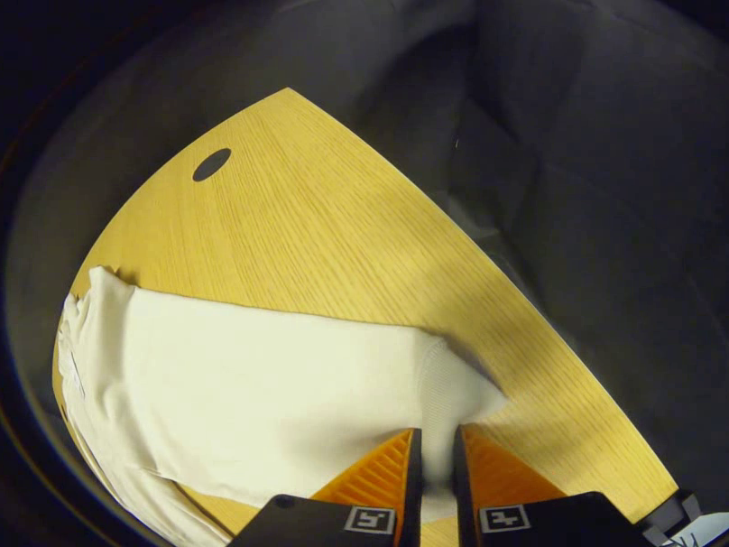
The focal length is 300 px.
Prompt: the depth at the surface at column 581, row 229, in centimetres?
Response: Around 37.4 cm.

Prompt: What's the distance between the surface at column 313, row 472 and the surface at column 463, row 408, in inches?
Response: Around 4.1 in.

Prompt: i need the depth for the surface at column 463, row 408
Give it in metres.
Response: Around 0.133 m.

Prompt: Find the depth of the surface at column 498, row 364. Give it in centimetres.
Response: Around 15.2 cm.

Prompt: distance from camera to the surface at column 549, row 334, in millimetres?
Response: Around 151 mm.

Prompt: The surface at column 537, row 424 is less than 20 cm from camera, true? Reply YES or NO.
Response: YES.

